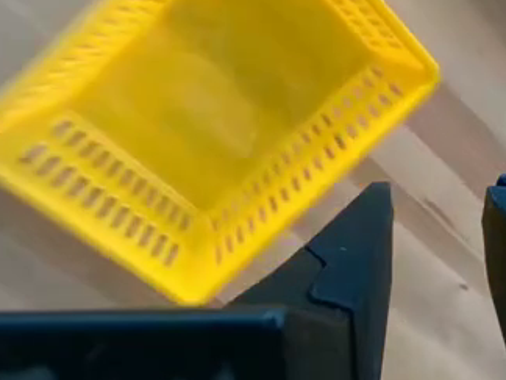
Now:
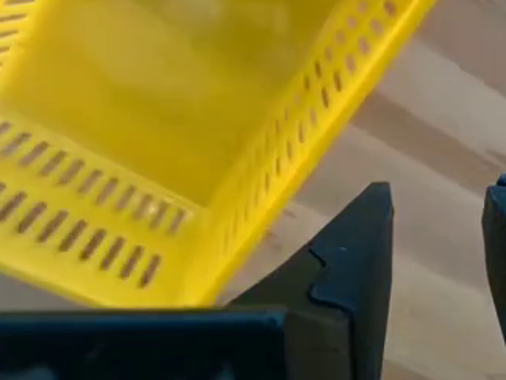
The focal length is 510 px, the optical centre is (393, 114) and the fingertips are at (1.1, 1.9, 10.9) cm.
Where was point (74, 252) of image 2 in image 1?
[120, 229]
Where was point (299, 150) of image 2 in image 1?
[305, 186]
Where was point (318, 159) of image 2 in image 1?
[319, 197]
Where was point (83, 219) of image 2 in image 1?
[125, 205]
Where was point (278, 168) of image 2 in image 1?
[285, 196]
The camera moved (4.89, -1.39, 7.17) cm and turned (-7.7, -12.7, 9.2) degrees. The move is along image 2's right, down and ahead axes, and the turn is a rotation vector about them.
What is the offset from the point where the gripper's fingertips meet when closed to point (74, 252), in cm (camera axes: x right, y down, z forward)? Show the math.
Same point in image 1: (120, 229)
Lens distortion: small
Corrected for the turn = (120, 229) rotated by (7.7, 12.7, -9.2) degrees = (270, 181)
Parallax in x = 270 - 74 = 196 px
Pixels from centre = 270 - 393 = -123 px
Depth = (focal length × move right - pixels from centre × move ahead) / parallax = (510 × 4.89 - (-123) × 7.17) / 196 = (2493.9 - (-881.91)) / 196 = 3375.81 / 196 = 17.2 cm
Right of the camera = (x - centre x) × depth / focal length = (74 - 393) × 17.2 / 510 = -10.8 cm
Down from the camera = (y - centre y) × depth / focal length = (252 - 114) × 17.2 / 510 = 4.7 cm
Offset = (right, down, depth) - fingertips = (-10.8, 4.7, 17.2) - (1.1, 1.9, 10.9) = (-11.9, 2.8, 6.3) cm
Is that point where the fingertips would close? no
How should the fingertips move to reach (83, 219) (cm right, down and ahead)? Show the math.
Same point in image 1: (125, 205)
Lens distortion: small
Corrected for the turn = (125, 205) rotated by (7.7, 12.7, -9.2) degrees = (270, 160)
Parallax in x = 270 - 83 = 187 px
Pixels from centre = 270 - 393 = -123 px
Depth = (focal length × move right - pixels from centre × move ahead) / parallax = (510 × 4.89 - (-123) × 7.17) / 187 = (2493.9 - (-881.91)) / 187 = 3375.81 / 187 = 18.1 cm
Right of the camera ≈ -11.2 cm
Down from the camera ≈ 3.7 cm
Offset = (right, down, depth) - fingertips = (-11.2, 3.7, 18.1) - (1.1, 1.9, 10.9) = (-12.3, 1.8, 7.2) cm
Is that point where the fingertips would close? no
